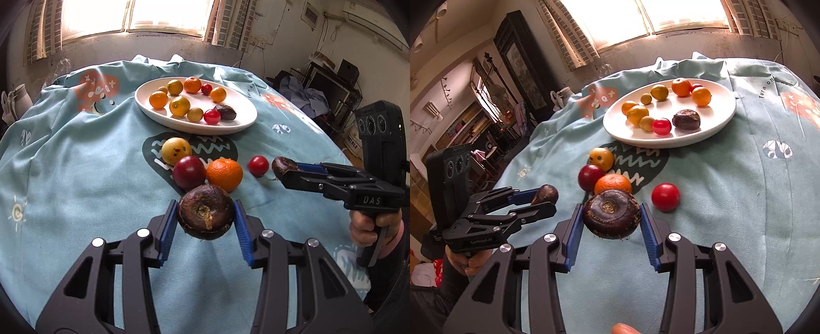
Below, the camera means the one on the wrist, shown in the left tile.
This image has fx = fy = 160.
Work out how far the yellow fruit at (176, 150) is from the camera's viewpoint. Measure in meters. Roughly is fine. 0.19 meters.
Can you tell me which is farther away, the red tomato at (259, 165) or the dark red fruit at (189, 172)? The red tomato.
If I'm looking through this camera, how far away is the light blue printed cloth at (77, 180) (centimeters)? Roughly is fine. 15 centimeters.
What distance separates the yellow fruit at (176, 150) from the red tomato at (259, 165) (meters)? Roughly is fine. 0.12 meters.
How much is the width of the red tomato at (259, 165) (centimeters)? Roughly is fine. 3 centimeters.
